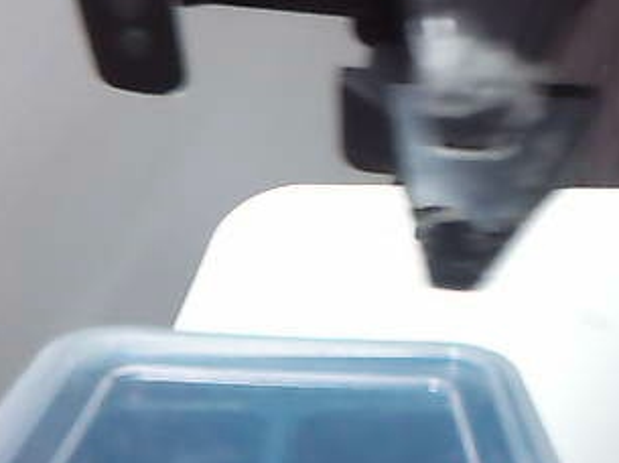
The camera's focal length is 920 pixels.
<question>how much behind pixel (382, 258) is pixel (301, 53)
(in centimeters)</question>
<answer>Something like 82.0 centimetres.</answer>
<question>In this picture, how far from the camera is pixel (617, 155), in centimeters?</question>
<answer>That's 167.7 centimetres.</answer>
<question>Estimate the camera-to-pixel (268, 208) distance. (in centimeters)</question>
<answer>Close to 64.3 centimetres.</answer>
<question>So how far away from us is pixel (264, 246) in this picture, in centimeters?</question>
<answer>Approximately 61.2 centimetres.</answer>
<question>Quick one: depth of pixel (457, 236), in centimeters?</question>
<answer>19.8 centimetres, roughly.</answer>
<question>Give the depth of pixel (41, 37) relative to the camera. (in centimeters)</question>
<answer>Estimated at 90.6 centimetres.</answer>
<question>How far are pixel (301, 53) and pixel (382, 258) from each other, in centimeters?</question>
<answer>Around 86.8 centimetres.</answer>
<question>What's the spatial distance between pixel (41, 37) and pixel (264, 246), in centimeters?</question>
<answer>I get 41.6 centimetres.</answer>
